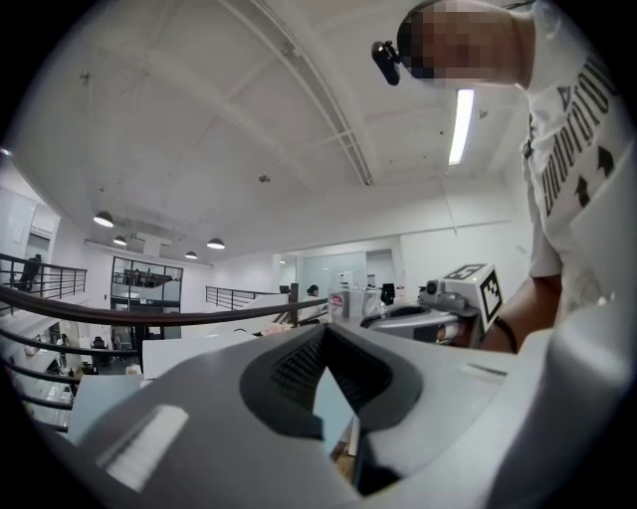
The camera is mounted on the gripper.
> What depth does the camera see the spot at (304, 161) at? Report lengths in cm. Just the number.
273.2
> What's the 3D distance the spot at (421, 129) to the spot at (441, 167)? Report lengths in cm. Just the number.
113.8
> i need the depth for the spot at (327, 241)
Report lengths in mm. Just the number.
3464
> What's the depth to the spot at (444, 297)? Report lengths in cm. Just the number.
17.1
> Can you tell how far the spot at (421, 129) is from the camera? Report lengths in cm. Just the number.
170.3
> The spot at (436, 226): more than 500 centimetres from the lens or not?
no
